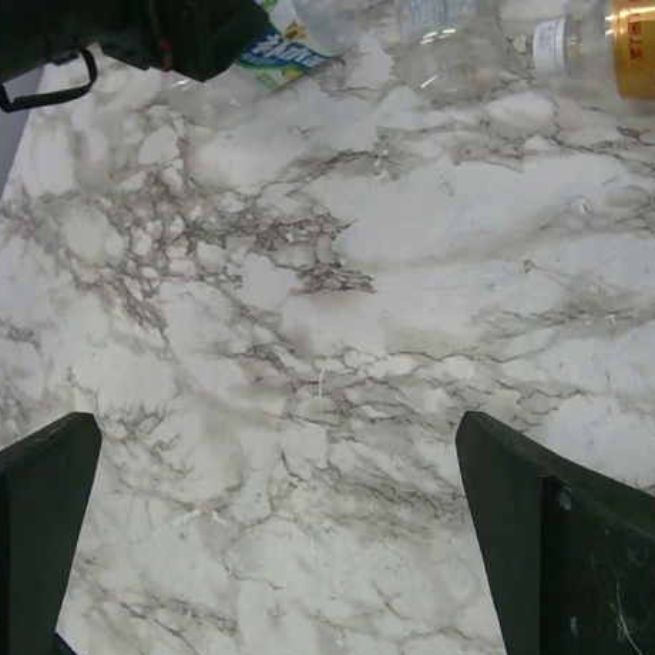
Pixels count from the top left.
how much distance between gripper fingers and the bottle @ (312, 34)
about 39.8 cm
